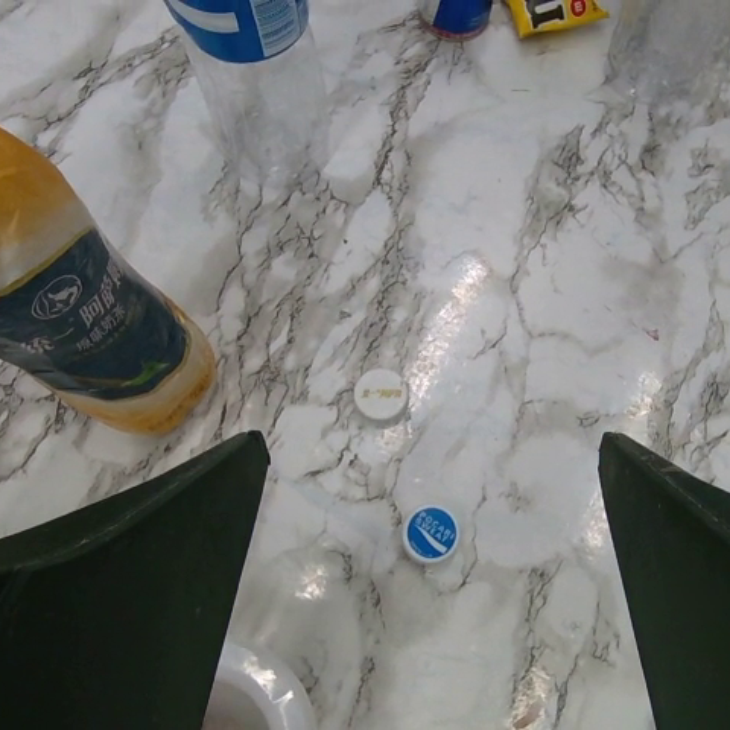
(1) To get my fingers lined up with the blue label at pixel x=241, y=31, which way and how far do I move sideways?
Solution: 9 centimetres to the left
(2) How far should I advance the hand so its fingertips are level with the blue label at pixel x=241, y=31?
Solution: 20 centimetres
